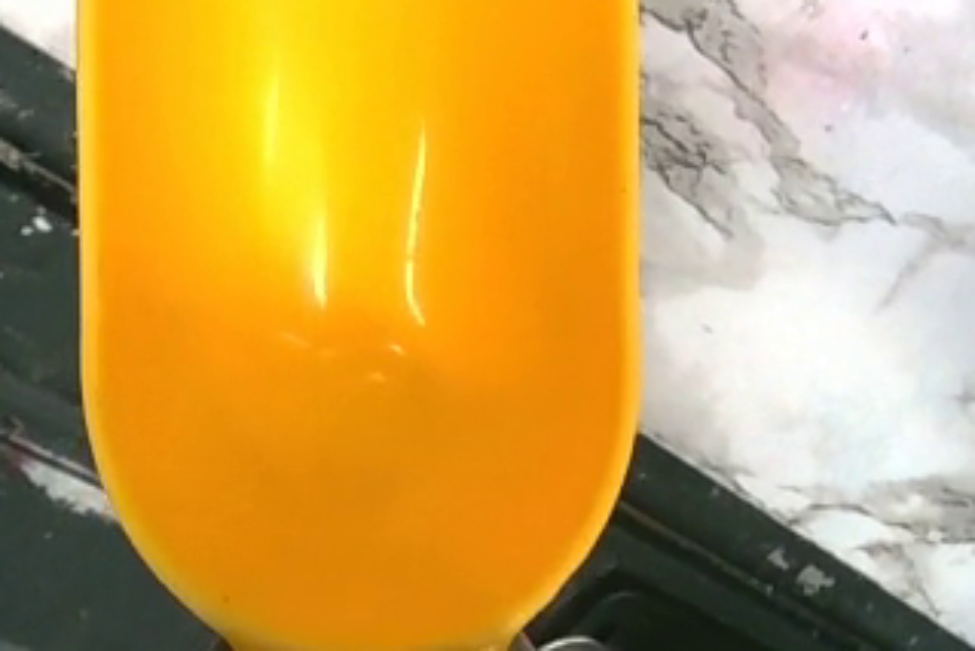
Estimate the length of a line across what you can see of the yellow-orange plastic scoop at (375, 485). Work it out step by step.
Real size ≈ 5.0 cm
Endpoints: (108, 485), (615, 485)
Size in the image = 615 - 108 = 507 px
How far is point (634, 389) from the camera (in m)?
0.123
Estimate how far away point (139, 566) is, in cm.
32.7
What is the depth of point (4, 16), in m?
0.236
